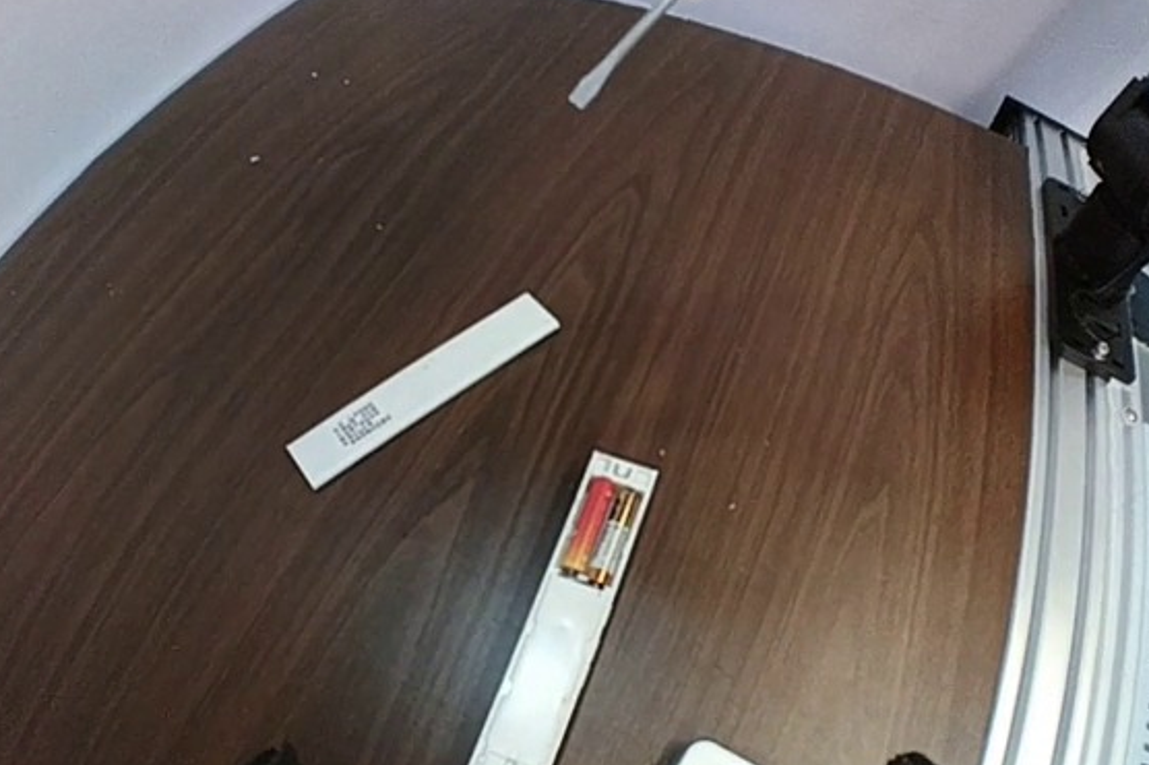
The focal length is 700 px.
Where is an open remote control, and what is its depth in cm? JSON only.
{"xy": [544, 685], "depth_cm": 25.4}
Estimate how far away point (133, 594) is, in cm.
28.1
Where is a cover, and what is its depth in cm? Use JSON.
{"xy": [424, 391], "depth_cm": 33.7}
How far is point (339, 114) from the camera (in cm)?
45.8
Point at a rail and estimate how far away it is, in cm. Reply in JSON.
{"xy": [1065, 606], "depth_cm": 29.6}
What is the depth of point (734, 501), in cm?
32.0
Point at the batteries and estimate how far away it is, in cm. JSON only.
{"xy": [604, 534], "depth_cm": 28.6}
